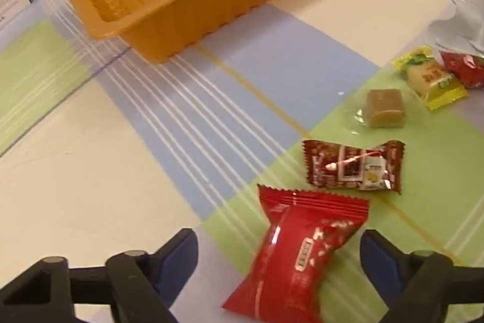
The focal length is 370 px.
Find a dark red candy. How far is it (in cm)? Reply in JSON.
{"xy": [354, 164], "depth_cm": 18.2}
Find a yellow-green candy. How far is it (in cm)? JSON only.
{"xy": [431, 76], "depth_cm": 21.0}
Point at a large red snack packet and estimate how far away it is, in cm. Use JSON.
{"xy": [304, 264], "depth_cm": 14.4}
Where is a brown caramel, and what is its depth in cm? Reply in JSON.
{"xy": [384, 108], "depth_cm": 20.3}
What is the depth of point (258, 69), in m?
0.253
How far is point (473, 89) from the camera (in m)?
0.214
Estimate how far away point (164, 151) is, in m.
0.225
